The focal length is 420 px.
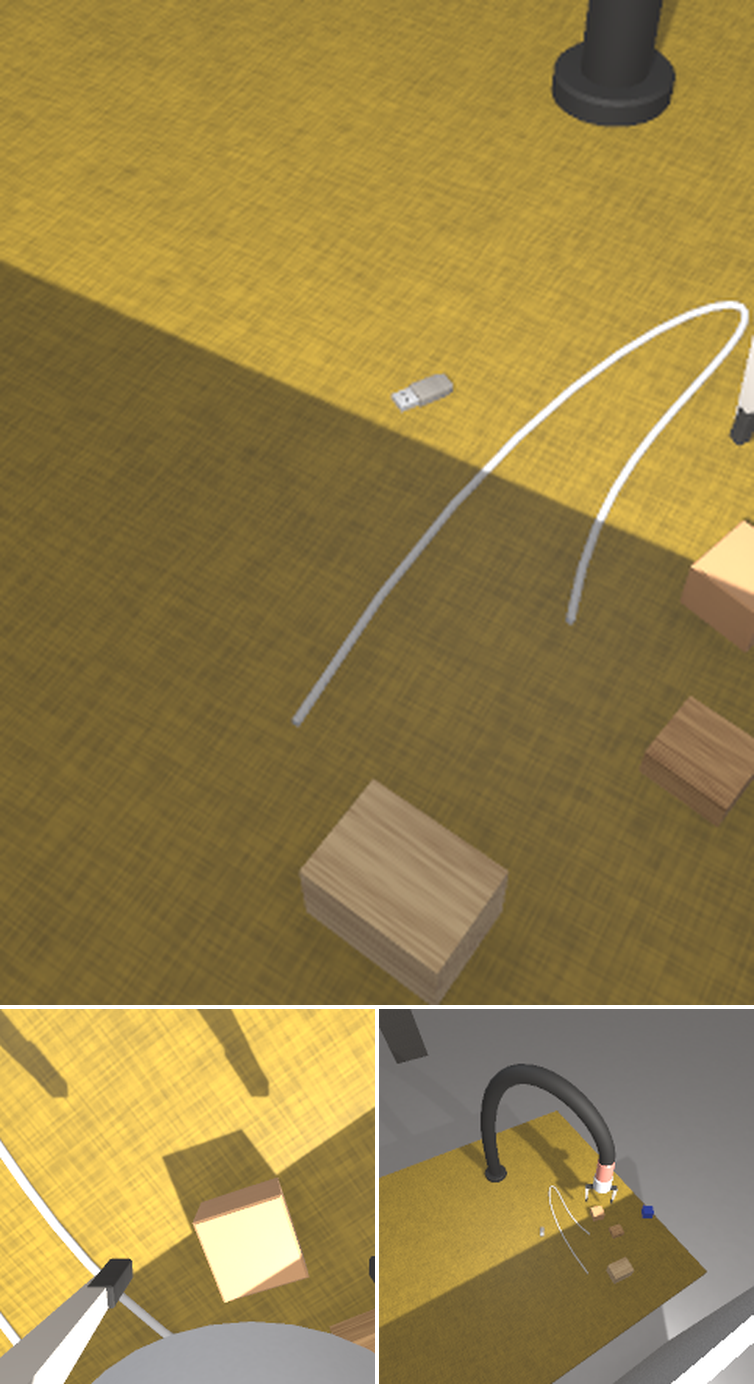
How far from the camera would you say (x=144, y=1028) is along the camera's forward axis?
0.20 metres

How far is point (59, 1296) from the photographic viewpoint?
0.824 feet

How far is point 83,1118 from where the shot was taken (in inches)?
8.66

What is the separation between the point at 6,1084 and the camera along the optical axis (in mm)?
222

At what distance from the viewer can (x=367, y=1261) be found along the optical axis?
21.6 centimetres

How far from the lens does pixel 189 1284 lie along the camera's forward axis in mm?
236

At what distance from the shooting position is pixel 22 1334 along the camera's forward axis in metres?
0.26

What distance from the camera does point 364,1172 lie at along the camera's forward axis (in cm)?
20.4

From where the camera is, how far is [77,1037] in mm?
209
